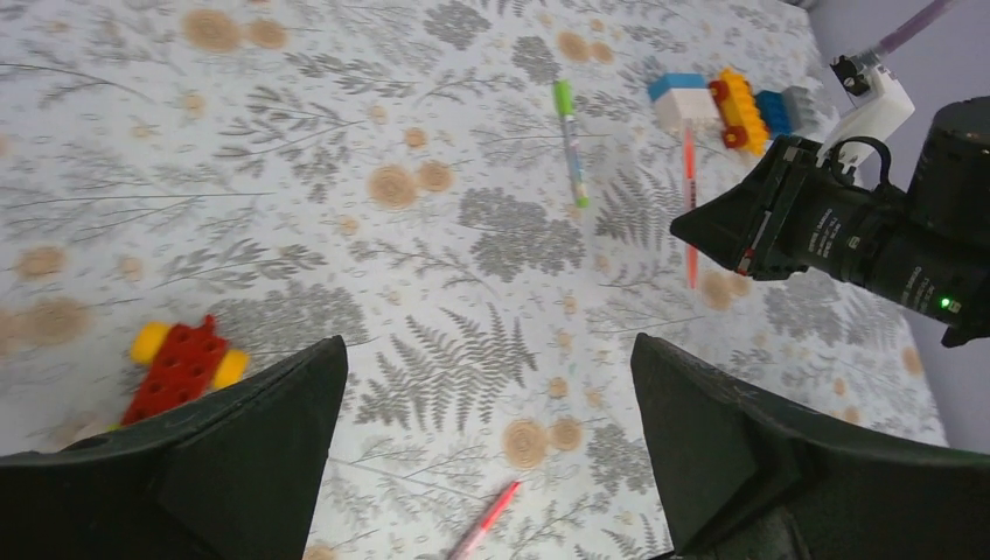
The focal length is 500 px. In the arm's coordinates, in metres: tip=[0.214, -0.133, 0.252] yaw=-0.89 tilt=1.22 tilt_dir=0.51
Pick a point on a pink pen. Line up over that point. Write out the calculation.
Pink pen: pixel (479, 531)
Spot straight below the gripper: (348, 405)
Gap right in the picture ≈ 0.102 m
Gap up in the picture ≈ -0.088 m
Picture right, in the arm's axes = (cos(yaw), sin(yaw)) = (cos(-0.89), sin(-0.89)) = (0.629, -0.777)
Picture up, in the arm's axes = (-sin(yaw), cos(yaw)) = (0.777, 0.629)
Move = gap right × picture right + gap up × picture up = 0.102 × (0.629, -0.777) + (-0.088) × (0.777, 0.629) = (-0.004, -0.135) m
Goal = tip + move = (0.214, -0.133) + (-0.004, -0.135) = (0.210, -0.268) m
Distance to move = √((-0.004)² + (-0.135)²) = 0.135 m
Lined up before moving (within 0.02 m)? 0.135 ≥ 0.02, so no
